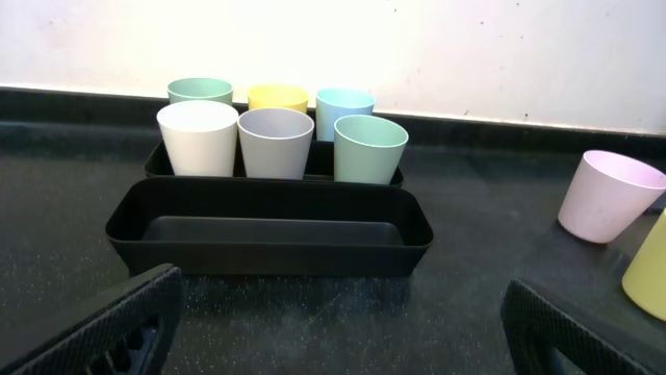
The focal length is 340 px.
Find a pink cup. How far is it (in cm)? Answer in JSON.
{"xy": [618, 185], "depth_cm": 34.0}
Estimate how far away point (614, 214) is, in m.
0.359
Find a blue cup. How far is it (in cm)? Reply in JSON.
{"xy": [334, 107], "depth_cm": 42.4}
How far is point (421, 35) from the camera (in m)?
0.460
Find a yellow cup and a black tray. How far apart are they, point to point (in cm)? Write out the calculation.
Yellow cup: pixel (266, 95), depth ≈ 45.6 cm
Black tray: pixel (215, 225), depth ≈ 33.2 cm
Gap across the image ≈ 16.5 cm
Depth gap = 45.6 - 33.2 = 12.4 cm
Distance = √(gap across the image² + depth gap²) = √(16.5² + 12.4²) = 20.6 cm
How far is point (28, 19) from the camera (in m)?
0.419
